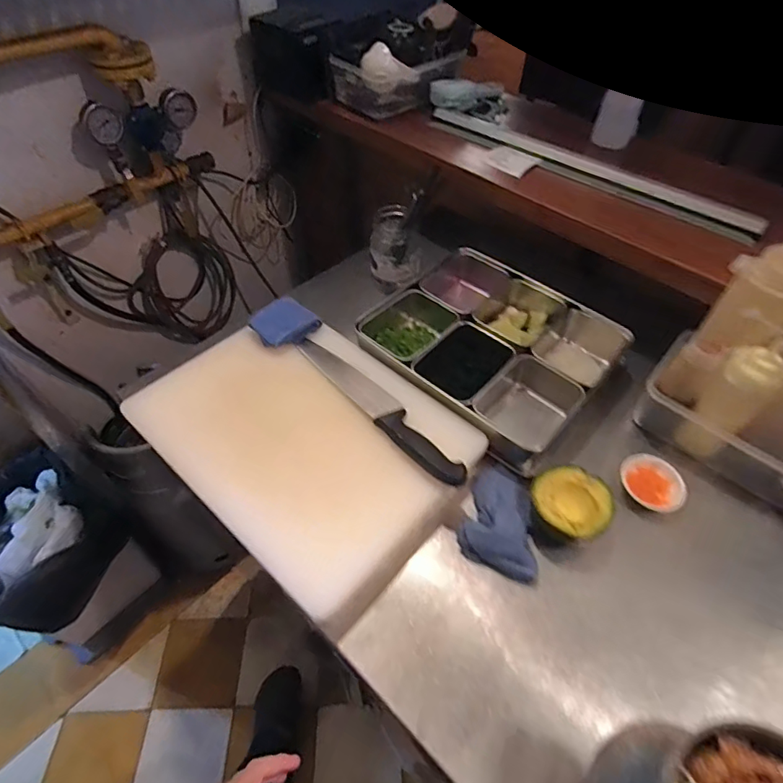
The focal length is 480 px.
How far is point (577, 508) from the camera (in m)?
0.557
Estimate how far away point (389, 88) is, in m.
0.893
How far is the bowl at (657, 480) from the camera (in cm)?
62.8
